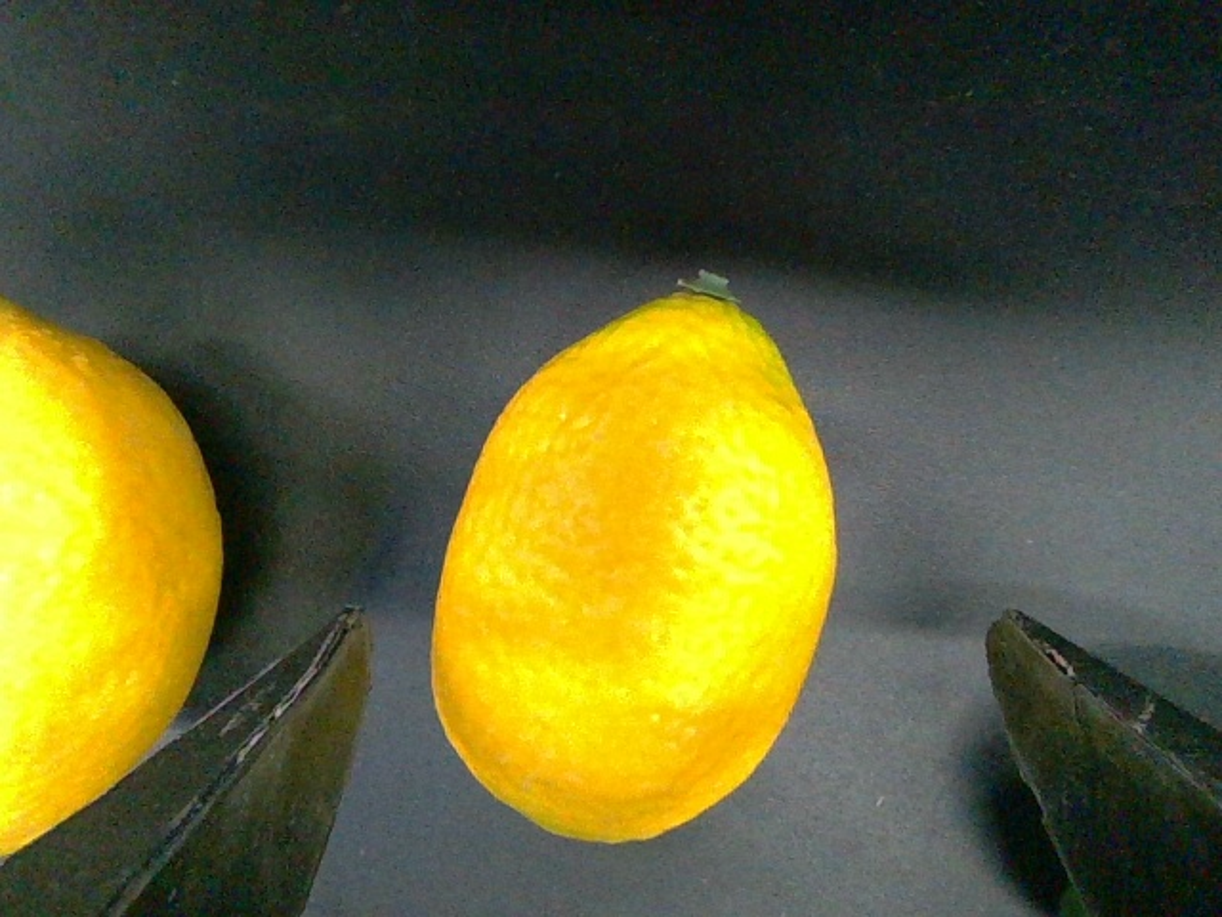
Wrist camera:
Query: Looking at the picture, what's the actual width of the lemon, in centimetres? Use a full sentence.
Result: The breadth of the lemon is about 5.4cm.
